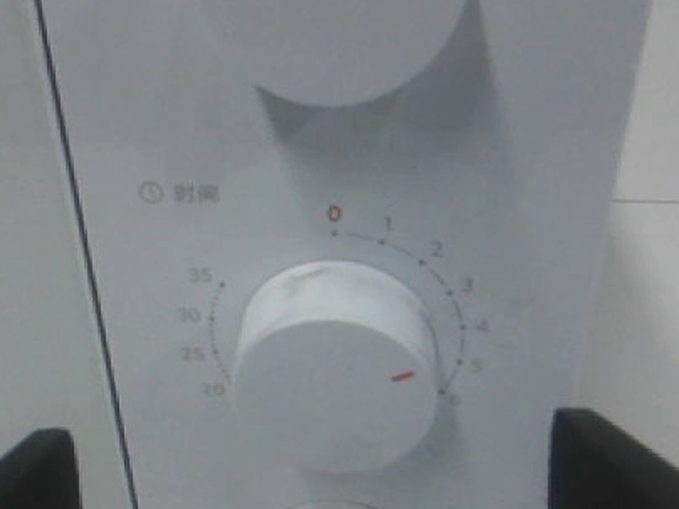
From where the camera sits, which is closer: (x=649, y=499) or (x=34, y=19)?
(x=649, y=499)

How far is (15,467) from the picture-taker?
100 millimetres

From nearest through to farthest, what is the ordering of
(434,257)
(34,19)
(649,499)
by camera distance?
(649,499), (34,19), (434,257)

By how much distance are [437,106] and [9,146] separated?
7.1 cm

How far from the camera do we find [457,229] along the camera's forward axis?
0.478 feet

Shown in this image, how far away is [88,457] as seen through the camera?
0.590ft

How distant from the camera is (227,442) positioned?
17.6cm

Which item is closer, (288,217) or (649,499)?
(649,499)

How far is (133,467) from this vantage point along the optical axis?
7.14 inches

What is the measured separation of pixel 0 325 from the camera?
0.161 meters

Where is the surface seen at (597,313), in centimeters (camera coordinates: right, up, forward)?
(10.5, -2.4, 34.9)

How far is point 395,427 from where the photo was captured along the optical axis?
0.149 m

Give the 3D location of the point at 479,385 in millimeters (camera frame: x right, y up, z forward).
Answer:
(27, -25, 165)

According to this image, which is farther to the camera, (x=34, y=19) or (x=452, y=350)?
(x=452, y=350)

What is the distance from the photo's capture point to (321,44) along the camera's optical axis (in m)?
0.114

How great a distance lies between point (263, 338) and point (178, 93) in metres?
0.043

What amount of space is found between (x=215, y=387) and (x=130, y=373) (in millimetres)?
17

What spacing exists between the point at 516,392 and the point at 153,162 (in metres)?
0.082

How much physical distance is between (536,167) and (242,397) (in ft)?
0.209

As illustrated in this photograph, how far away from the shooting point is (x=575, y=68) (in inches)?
5.14

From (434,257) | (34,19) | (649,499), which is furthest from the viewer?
(434,257)

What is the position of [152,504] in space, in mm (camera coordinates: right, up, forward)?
(-42, -56, 187)

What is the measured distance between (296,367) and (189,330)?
27 millimetres
